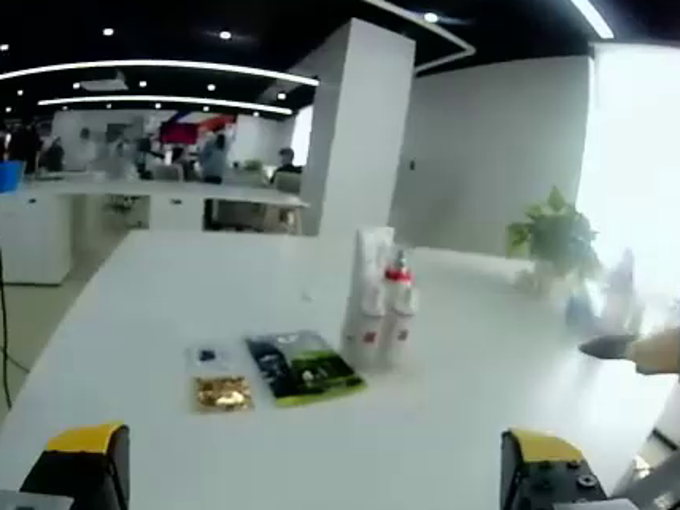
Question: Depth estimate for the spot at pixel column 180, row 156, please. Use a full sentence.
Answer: The spot at pixel column 180, row 156 has a depth from the camera of 428.0 centimetres.

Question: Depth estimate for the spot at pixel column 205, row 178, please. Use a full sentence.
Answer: The spot at pixel column 205, row 178 has a depth from the camera of 409.8 centimetres.

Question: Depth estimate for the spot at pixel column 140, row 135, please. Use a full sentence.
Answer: The spot at pixel column 140, row 135 has a depth from the camera of 466.8 centimetres.

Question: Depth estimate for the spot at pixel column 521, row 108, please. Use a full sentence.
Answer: The spot at pixel column 521, row 108 has a depth from the camera of 248.8 centimetres.

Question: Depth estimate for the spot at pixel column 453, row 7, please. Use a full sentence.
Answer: The spot at pixel column 453, row 7 has a depth from the camera of 218.9 centimetres.

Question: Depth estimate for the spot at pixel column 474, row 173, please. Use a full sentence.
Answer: The spot at pixel column 474, row 173 has a depth from the camera of 296.8 centimetres.

